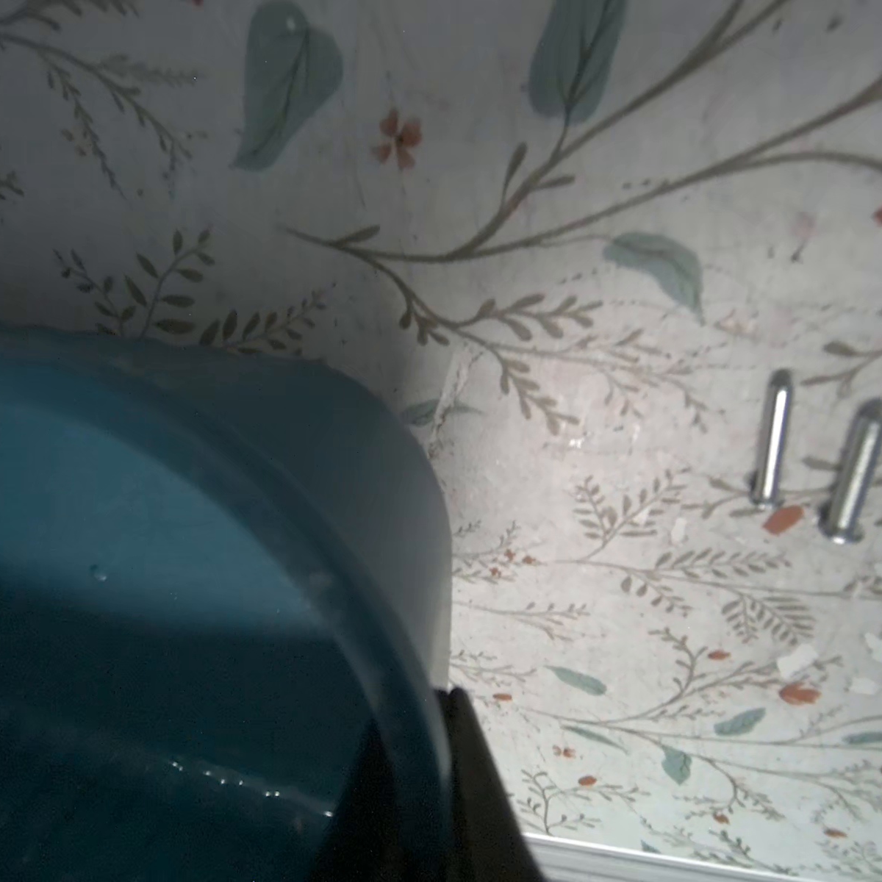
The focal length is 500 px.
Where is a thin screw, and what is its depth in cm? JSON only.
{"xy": [869, 424], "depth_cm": 11.6}
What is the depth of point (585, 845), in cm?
27.8
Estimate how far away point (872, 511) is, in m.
0.129
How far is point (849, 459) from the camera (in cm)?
12.3
